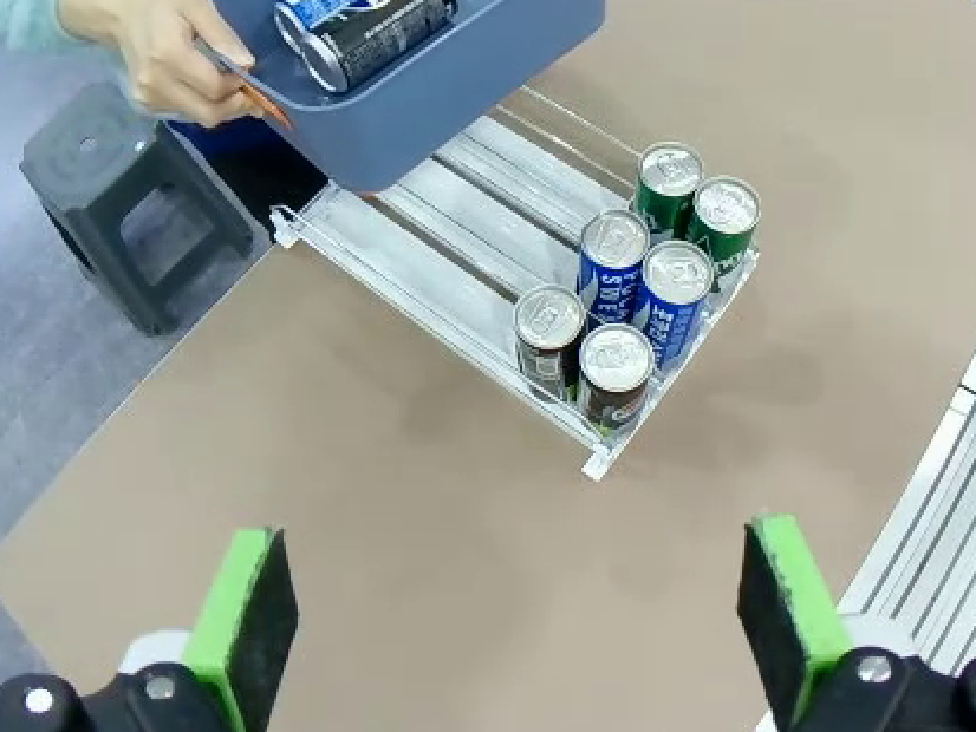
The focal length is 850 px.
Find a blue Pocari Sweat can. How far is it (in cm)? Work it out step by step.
Pixel: (613, 249)
Endpoints: (581, 264), (642, 269)
Span in pixels = √((642 - 581)² + (269 - 264)²) = 61 px
Physical span ≈ 4.5 cm
Distance from the camera = focal length × physical span / span in pixels = 850 × 4.5 / 61 = 62.7 cm
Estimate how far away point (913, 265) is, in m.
0.755
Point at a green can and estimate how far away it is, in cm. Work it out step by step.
Pixel: (729, 208)
Endpoints: (690, 225), (752, 240)
Span in pixels = √((752 - 690)² + (240 - 225)²) = 64 px
Physical span ≈ 4.9 cm
Distance from the camera = focal length × physical span / span in pixels = 850 × 4.9 / 64 = 65.1 cm
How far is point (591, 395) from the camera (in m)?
0.612
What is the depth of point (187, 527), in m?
0.665
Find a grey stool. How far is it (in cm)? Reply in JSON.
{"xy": [98, 159], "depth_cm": 145.9}
